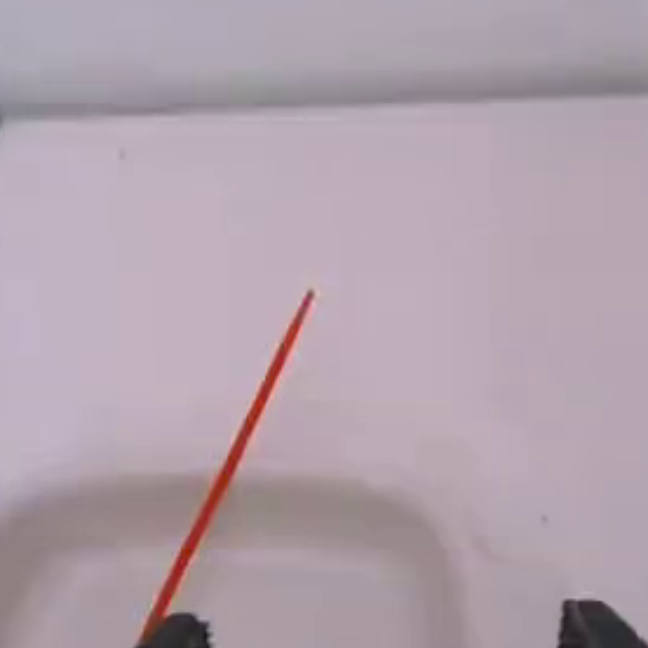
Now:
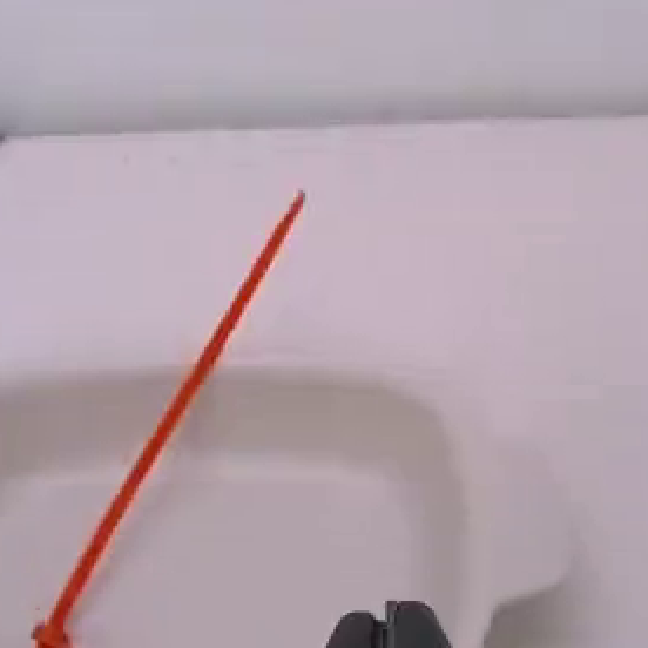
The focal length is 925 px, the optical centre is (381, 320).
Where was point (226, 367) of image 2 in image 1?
[249, 469]
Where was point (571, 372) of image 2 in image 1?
[568, 438]
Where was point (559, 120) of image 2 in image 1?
[569, 103]
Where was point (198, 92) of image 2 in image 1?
[196, 72]
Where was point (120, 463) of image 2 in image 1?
[154, 548]
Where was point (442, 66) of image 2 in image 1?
[449, 45]
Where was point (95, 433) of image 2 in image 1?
[128, 525]
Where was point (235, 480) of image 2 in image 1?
[259, 567]
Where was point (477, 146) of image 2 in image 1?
[484, 140]
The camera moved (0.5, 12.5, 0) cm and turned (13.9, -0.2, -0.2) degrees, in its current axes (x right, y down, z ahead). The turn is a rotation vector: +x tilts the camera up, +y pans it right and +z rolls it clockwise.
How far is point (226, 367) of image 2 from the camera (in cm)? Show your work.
Match in image 1: (249, 469)
Lens distortion: small
With the camera's turn undone = (249, 469) rotated by (-13.9, 0.2, 0.2) degrees = (242, 713)
Parallax in y = 713 - 367 = 346 px
Pixels from centre = 713 - 320 = 393 px
Depth = (focal length * move down - pixels from centre * move ahead) / parallax = (925 * 12.5 - 393 * 0) / 346 = (11562.5 - 0) / 346 = 11562.5 / 346 = 33.4 cm
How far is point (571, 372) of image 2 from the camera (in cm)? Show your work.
Match in image 1: (568, 438)
Lens distortion: small
With the camera's turn undone = (568, 438) rotated by (-13.9, 0.2, 0.2) degrees = (583, 679)
Parallax in y = 679 - 372 = 307 px
Pixels from centre = 679 - 320 = 359 px
Depth = (focal length * move down - pixels from centre * move ahead) / parallax = (925 * 12.5 - 359 * 0) / 307 = (11562.5 - 0) / 307 = 11562.5 / 307 = 37.7 cm
